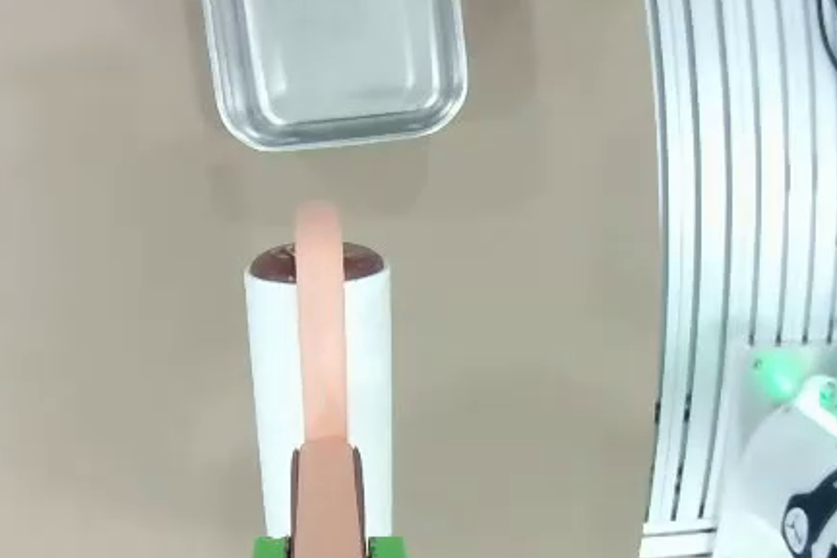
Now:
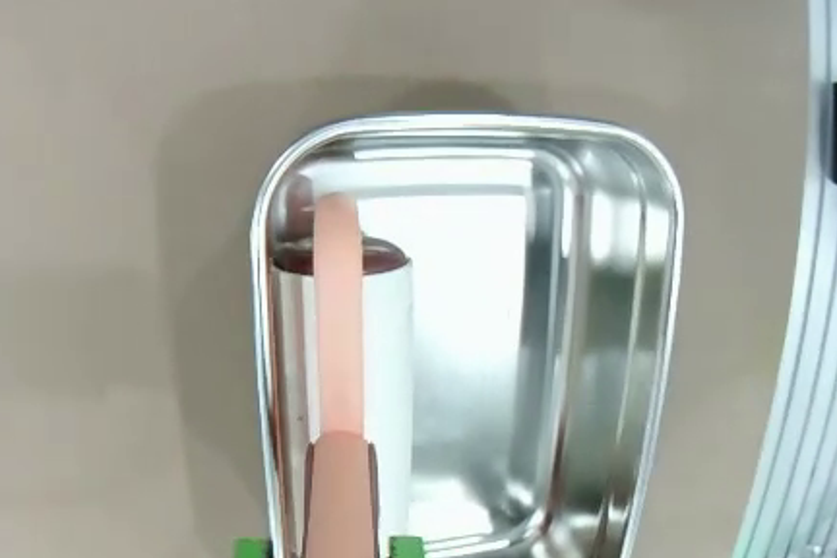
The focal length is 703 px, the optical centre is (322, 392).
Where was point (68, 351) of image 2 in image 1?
out of view
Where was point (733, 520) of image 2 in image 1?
[646, 132]
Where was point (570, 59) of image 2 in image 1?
out of view
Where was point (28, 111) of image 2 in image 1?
out of view
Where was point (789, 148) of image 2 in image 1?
out of view
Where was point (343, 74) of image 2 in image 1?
out of view
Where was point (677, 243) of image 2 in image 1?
out of view
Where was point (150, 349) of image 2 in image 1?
out of view
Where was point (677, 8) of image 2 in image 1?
out of view
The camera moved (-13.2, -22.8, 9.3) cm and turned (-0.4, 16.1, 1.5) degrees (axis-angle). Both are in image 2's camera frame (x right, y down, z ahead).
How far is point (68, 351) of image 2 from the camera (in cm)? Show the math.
Same point in image 1: out of view, so can't triangulate
Depth by eye: about 23.1 cm
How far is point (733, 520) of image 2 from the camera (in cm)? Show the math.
Same point in image 1: (646, 132)
Lens distortion: too large to triangulate
Depth by eye: about 31.7 cm
